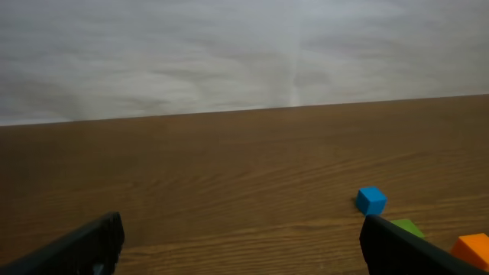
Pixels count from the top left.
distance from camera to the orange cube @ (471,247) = 0.218 meters
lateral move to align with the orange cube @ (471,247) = right: 0.200 meters
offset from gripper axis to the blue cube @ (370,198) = right: 0.164 meters, down: 0.146 meters
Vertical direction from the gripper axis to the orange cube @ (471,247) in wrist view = down
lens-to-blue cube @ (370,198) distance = 0.330 meters
